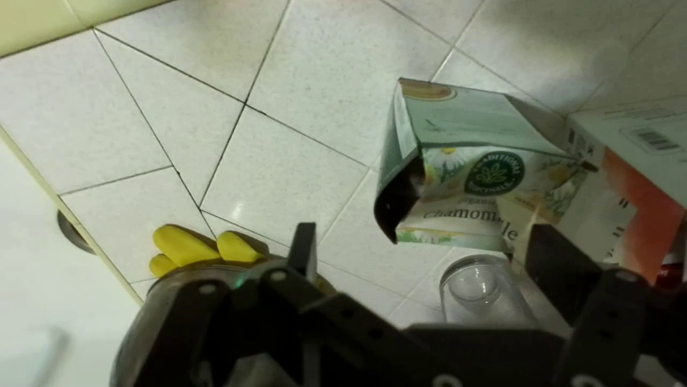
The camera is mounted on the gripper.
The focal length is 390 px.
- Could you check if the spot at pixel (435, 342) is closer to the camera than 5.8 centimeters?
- no
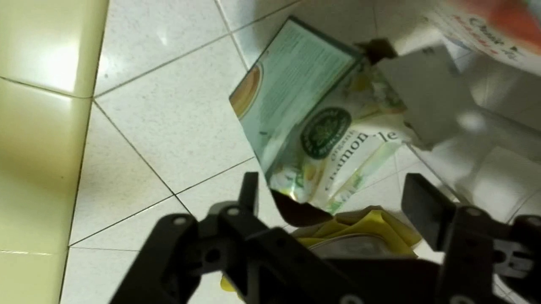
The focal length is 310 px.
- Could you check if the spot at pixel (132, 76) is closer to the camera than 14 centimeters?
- no
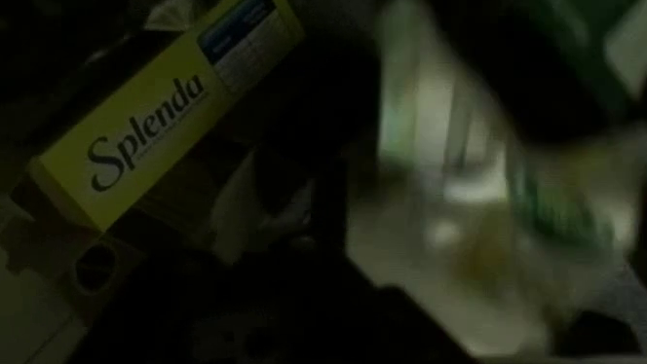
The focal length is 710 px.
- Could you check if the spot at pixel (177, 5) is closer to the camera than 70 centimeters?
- yes
